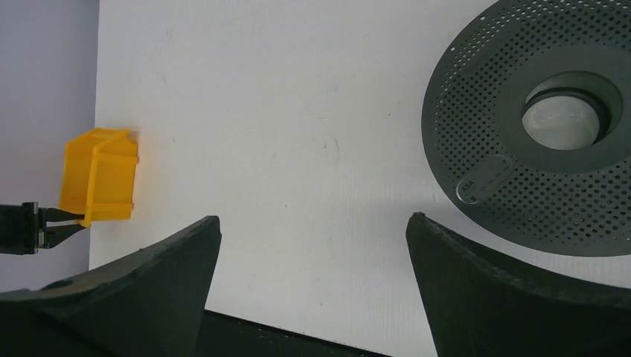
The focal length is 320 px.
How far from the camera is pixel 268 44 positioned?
45.2 cm

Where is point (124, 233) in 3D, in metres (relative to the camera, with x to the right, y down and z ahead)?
(-0.375, 0.103, 0.624)

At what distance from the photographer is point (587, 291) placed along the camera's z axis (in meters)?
0.061

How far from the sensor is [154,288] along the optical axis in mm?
88

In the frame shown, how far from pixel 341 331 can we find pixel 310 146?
0.225 metres

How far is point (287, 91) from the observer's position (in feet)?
1.414

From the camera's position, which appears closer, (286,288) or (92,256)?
(286,288)

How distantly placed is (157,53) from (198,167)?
253mm

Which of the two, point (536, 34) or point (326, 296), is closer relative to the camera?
point (536, 34)

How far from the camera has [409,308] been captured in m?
0.334

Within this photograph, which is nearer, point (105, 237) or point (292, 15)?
point (292, 15)

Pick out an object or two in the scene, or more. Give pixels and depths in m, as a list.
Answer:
- dark perforated spool [521, 186]: 0.230 m

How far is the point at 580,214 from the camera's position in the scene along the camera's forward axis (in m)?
0.212

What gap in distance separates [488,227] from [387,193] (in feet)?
0.412

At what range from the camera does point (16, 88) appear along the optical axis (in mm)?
632

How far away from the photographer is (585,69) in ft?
0.703

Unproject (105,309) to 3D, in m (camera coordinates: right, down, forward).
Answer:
(-0.045, 0.027, 0.068)

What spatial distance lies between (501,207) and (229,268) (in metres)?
0.370
